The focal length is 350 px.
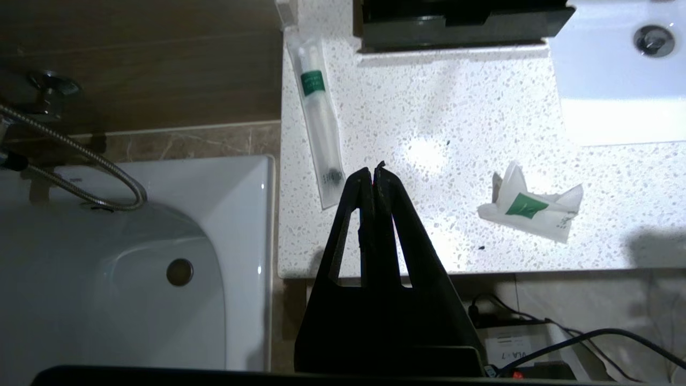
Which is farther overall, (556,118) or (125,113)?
(125,113)

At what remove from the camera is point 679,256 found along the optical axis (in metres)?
0.330

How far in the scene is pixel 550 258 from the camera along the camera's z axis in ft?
1.120

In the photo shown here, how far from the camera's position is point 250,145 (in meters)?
0.683

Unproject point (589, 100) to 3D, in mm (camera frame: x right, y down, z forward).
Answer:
(373, -143, 516)

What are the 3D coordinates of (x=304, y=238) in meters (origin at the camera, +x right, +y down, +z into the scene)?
(-0.041, 0.046, 0.370)

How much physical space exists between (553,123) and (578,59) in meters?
0.252

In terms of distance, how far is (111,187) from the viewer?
675 millimetres

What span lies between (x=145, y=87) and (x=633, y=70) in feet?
2.524

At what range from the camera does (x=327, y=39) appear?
427mm

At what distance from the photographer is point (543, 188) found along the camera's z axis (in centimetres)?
35.8

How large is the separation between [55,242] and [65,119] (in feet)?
1.193

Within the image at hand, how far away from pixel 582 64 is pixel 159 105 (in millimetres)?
710

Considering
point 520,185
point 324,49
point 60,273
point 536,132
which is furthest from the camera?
point 60,273

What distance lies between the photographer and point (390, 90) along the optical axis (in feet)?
1.319

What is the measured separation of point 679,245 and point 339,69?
1.297 ft

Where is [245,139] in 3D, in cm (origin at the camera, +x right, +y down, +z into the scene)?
(-19.2, -11.2, 68.9)

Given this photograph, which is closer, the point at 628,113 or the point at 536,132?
the point at 536,132

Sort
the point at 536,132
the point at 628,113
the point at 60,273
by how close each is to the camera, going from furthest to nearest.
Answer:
1. the point at 60,273
2. the point at 628,113
3. the point at 536,132

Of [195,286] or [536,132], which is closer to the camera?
[536,132]

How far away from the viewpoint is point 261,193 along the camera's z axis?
0.631 meters

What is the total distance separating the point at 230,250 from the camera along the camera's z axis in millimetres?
608

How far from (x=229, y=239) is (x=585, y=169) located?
0.531m
